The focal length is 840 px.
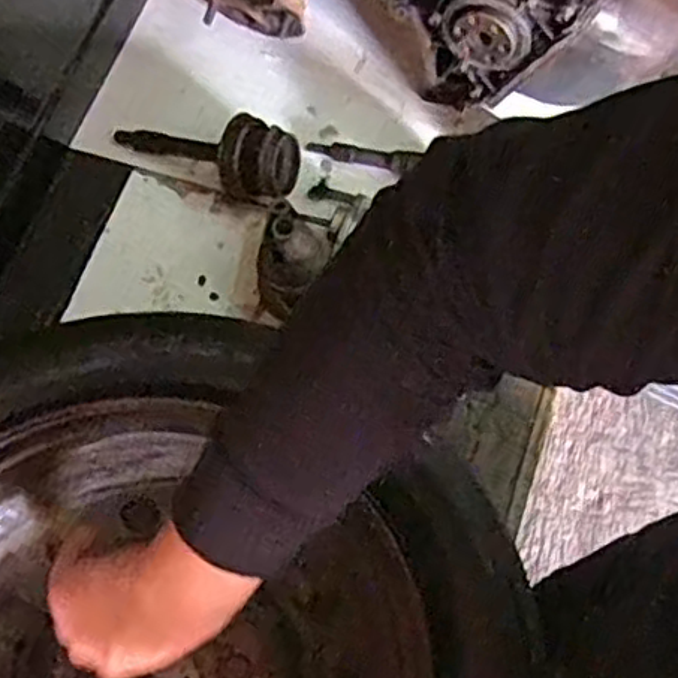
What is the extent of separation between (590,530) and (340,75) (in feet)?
2.906

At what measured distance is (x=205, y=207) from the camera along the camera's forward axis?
866 millimetres

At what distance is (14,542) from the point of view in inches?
25.12

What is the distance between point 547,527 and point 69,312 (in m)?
0.925

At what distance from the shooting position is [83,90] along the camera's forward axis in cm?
91.7

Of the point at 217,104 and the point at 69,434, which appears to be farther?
the point at 217,104

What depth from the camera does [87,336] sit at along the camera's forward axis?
64.0cm

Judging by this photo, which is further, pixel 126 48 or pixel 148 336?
pixel 126 48

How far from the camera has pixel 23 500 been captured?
0.632 m

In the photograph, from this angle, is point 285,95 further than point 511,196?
Yes

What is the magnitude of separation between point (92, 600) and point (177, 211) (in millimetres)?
493

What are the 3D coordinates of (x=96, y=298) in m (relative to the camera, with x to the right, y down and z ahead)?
(-0.227, -0.037, 0.813)

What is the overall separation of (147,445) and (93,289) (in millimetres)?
246

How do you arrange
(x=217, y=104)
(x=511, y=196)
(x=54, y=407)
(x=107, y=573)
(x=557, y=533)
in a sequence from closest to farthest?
(x=511, y=196), (x=107, y=573), (x=54, y=407), (x=217, y=104), (x=557, y=533)

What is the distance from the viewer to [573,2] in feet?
2.331

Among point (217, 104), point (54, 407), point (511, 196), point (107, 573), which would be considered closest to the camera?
point (511, 196)

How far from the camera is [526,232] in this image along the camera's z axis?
31.9cm

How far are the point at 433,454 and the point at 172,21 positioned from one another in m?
0.607

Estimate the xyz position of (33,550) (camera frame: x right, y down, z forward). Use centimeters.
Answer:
(-23.1, 16.1, 64.8)

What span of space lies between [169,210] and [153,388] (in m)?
0.300

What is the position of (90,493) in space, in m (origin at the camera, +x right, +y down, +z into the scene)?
(-0.190, 0.119, 0.656)

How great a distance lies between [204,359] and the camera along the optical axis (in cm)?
62.3

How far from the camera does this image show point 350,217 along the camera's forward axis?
0.828 m
